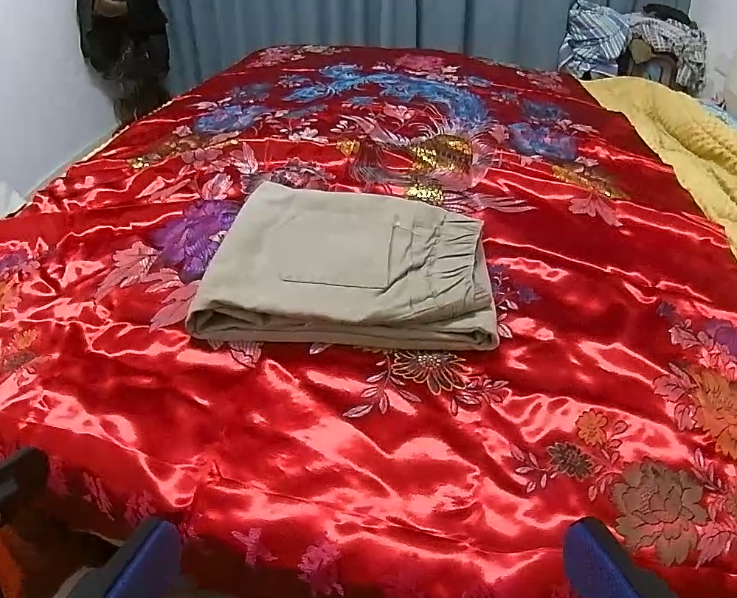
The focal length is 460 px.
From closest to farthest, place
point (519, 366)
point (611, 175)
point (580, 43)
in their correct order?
point (519, 366) < point (611, 175) < point (580, 43)

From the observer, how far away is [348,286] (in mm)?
439

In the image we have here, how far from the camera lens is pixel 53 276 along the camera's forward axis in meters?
0.508

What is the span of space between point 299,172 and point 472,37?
1.764 meters

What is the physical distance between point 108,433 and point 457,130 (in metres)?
0.789

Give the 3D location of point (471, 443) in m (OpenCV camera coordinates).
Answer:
(0.084, 0.115, 0.345)

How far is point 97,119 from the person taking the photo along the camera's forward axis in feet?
6.789

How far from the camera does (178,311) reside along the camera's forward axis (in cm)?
44.9

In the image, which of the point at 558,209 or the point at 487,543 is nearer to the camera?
the point at 487,543

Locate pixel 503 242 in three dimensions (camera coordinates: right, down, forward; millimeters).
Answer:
(171, -77, 560)

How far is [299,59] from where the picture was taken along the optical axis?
1.352 meters

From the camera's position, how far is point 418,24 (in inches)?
76.50

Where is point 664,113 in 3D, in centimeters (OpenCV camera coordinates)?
(88.0, -61.4, 107.8)

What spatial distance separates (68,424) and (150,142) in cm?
69.0

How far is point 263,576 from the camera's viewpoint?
272mm

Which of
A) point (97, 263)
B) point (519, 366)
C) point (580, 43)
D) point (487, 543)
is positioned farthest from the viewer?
point (580, 43)

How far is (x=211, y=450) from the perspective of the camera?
0.325 metres

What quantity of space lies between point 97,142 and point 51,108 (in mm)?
397

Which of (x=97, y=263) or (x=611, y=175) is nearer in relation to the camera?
(x=97, y=263)

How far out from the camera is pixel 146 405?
0.354m

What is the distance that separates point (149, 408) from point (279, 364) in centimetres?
12.5

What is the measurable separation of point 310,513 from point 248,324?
0.197 metres

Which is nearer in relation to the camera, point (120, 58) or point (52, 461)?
point (52, 461)
